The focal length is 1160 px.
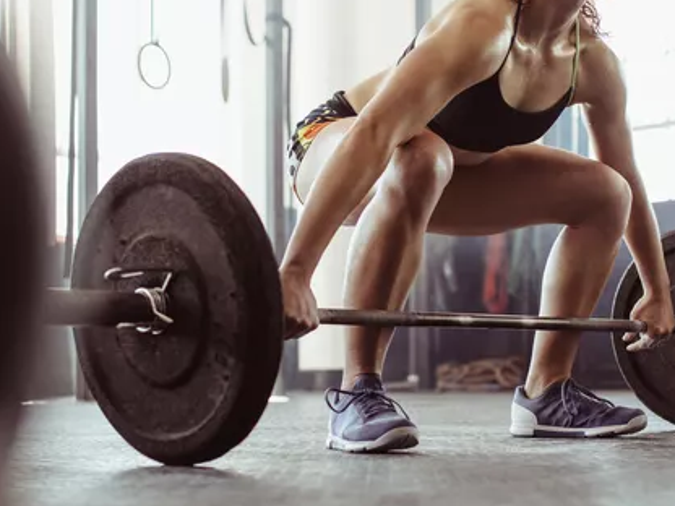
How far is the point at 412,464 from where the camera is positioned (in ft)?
4.46

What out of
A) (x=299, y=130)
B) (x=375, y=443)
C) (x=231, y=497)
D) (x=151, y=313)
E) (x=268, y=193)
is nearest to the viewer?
(x=231, y=497)

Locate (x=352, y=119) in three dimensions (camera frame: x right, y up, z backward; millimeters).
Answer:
(23, 199, -1740)

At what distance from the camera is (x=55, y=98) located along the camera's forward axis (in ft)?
14.9

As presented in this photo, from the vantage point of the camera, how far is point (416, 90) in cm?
148

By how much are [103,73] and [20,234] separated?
4.45 metres

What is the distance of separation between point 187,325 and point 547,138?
4947mm

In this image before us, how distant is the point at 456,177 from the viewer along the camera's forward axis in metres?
1.86

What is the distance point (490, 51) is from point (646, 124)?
5476 mm

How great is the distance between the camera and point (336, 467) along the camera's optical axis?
4.30 feet

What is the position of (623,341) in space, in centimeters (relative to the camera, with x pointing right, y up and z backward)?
(48, -15, -193)

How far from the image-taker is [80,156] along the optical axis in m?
4.06

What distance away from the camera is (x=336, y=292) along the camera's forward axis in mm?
5489

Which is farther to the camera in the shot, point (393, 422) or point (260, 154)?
point (260, 154)

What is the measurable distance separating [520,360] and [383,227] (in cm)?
401

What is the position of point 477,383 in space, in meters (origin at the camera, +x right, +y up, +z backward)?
(0.65, -0.61, -5.35)

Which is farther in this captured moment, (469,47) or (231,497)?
(469,47)

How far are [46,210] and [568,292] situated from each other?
4.62ft

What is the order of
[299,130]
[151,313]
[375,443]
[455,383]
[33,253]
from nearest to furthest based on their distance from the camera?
[33,253] → [151,313] → [375,443] → [299,130] → [455,383]

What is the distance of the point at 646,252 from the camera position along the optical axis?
1842 millimetres

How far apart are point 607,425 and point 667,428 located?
29cm

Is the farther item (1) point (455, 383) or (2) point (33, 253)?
(1) point (455, 383)

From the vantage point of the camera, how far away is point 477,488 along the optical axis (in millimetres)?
1089
